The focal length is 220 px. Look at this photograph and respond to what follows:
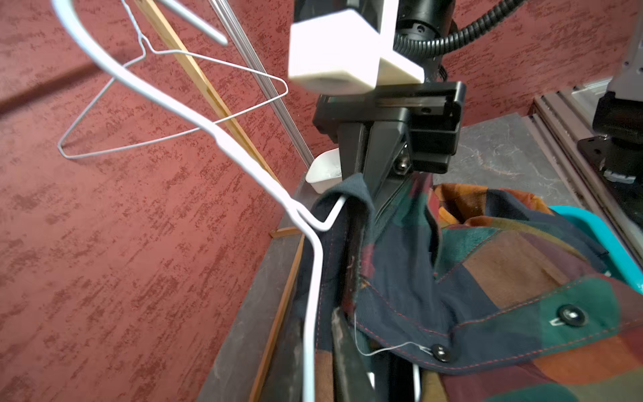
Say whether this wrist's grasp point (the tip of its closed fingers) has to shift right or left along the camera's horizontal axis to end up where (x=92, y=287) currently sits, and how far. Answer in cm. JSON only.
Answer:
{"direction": "left", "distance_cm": 37.8}

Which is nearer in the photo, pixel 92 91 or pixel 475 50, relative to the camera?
pixel 92 91

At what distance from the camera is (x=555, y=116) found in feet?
1.793

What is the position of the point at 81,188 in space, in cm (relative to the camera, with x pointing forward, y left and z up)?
(37.8, 39.8, 1.7)

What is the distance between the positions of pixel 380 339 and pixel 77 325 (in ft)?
1.595

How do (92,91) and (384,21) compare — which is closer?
(384,21)

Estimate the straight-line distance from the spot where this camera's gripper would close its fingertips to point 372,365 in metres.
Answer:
0.068

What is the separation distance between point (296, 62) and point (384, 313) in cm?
14.4

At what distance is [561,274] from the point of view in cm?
15.5

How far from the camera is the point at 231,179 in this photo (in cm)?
63.8

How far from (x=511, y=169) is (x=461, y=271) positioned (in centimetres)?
45.7

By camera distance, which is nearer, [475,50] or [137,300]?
[137,300]

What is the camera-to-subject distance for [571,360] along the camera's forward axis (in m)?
0.132

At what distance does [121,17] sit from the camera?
1.514 feet

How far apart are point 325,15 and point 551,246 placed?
0.214 m

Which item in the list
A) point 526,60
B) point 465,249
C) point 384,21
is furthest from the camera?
point 526,60

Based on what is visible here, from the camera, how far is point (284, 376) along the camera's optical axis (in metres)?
0.064

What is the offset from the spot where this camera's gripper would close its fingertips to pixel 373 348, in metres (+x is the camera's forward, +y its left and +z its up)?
(0.042, -0.033, -0.035)

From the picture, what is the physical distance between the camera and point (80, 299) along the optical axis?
362 millimetres

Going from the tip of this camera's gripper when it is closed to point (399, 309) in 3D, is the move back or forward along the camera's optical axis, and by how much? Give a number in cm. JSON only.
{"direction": "forward", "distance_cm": 6.1}

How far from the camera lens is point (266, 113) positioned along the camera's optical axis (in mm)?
805

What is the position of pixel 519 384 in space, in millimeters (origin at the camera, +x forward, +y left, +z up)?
(133, -118, -102)

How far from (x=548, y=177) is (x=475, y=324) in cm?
46.8

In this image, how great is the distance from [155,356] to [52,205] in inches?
12.07

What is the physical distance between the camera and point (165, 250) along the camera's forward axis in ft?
1.556

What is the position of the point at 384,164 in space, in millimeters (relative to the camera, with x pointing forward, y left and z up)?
(140, -40, 20)

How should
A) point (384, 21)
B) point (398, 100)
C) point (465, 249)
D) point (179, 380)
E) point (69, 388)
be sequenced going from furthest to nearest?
1. point (179, 380)
2. point (69, 388)
3. point (465, 249)
4. point (398, 100)
5. point (384, 21)
